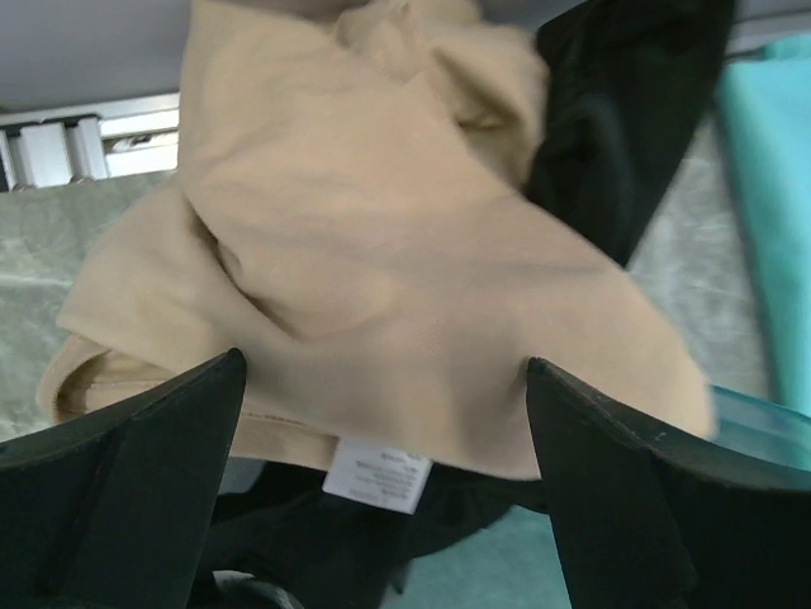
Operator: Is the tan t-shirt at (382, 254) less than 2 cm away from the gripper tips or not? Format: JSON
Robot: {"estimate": false}
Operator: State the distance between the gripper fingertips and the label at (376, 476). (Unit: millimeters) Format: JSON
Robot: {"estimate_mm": 41}
